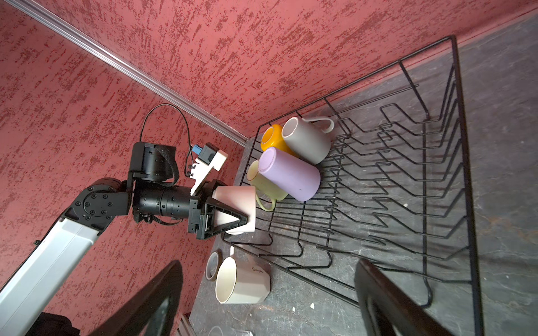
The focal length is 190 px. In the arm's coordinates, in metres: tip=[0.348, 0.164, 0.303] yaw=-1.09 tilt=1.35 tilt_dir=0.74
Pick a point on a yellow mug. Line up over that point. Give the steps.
Yellow mug: pixel (271, 139)
Where the gripper would land: (441, 319)
Offset right in the image ~ -0.143 m
Offset up in the image ~ 0.351 m
Image right, in the arm's axes = (cos(yaw), sin(yaw)) = (cos(-1.09), sin(-1.09)) = (0.462, -0.887)
Image up, in the arm's axes = (-sin(yaw), cos(yaw)) = (0.887, 0.462)
Move = offset right * image right + offset up * image up = -0.143 * (0.462, -0.887) + 0.351 * (0.887, 0.462) = (0.245, 0.289) m
New position = tip + move = (0.348, 0.164) + (0.245, 0.289) = (0.593, 0.453) m
Distance to move = sqrt(0.245**2 + 0.289**2) = 0.379 m
Lined up before the move (within 0.02 m)? 0.379 >= 0.02, so no
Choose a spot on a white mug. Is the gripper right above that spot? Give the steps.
White mug: pixel (307, 140)
Where the gripper would land: (441, 319)
Offset right in the image ~ -0.063 m
Offset up in the image ~ 0.297 m
Image right, in the arm's axes = (cos(yaw), sin(yaw)) = (cos(-1.09), sin(-1.09)) = (0.462, -0.887)
Image up, in the arm's axes = (-sin(yaw), cos(yaw)) = (0.887, 0.462)
Move = offset right * image right + offset up * image up = -0.063 * (0.462, -0.887) + 0.297 * (0.887, 0.462) = (0.234, 0.193) m
New position = tip + move = (0.348, 0.164) + (0.234, 0.193) = (0.582, 0.357) m
Distance to move = sqrt(0.234**2 + 0.193**2) = 0.303 m
Lined up (within 0.02 m)? 0.303 >= 0.02, so no
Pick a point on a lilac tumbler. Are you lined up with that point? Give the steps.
Lilac tumbler: pixel (288, 172)
Where the gripper would land: (441, 319)
Offset right in the image ~ -0.110 m
Offset up in the image ~ 0.229 m
Image right, in the arm's axes = (cos(yaw), sin(yaw)) = (cos(-1.09), sin(-1.09)) = (0.462, -0.887)
Image up, in the arm's axes = (-sin(yaw), cos(yaw)) = (0.887, 0.462)
Move = offset right * image right + offset up * image up = -0.110 * (0.462, -0.887) + 0.229 * (0.887, 0.462) = (0.152, 0.203) m
New position = tip + move = (0.348, 0.164) + (0.152, 0.203) = (0.500, 0.367) m
Distance to move = sqrt(0.152**2 + 0.203**2) = 0.254 m
Lined up (within 0.02 m)? 0.254 >= 0.02, so no
